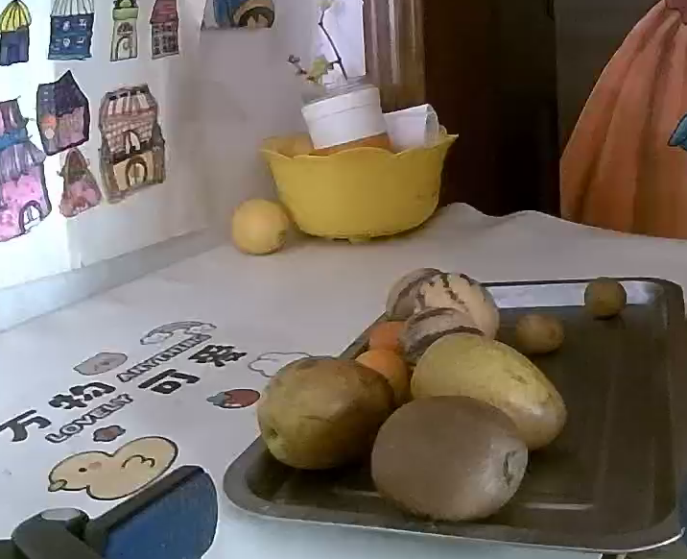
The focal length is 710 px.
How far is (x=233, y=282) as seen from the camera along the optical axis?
2.103 ft

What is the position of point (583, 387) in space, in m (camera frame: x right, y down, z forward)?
(0.130, 0.059, 0.375)

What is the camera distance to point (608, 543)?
0.225 metres

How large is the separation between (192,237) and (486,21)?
51.8 cm

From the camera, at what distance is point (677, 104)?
84.3cm

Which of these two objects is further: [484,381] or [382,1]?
[382,1]

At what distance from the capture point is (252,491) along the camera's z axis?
30.3 centimetres

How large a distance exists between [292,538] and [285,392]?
66 millimetres

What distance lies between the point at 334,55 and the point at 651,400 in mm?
586

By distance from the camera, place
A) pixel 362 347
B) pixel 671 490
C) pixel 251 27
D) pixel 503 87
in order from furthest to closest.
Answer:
pixel 503 87 > pixel 251 27 > pixel 362 347 > pixel 671 490

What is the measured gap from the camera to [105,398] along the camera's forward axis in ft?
1.410

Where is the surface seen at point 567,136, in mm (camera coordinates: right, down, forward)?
(306, -199, 947)

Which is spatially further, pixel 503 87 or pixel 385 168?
pixel 503 87

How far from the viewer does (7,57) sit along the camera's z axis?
0.519 meters

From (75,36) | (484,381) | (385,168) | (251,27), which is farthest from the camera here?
(251,27)

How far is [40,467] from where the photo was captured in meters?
0.350

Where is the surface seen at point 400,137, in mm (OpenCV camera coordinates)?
(58, -149, 746)

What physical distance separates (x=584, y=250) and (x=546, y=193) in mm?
361

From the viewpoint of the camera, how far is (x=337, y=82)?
2.532 feet

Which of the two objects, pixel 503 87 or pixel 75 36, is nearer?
pixel 75 36

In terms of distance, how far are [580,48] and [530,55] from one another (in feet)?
0.241

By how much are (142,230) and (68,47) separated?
0.188 meters

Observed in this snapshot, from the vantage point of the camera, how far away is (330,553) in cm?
27.2
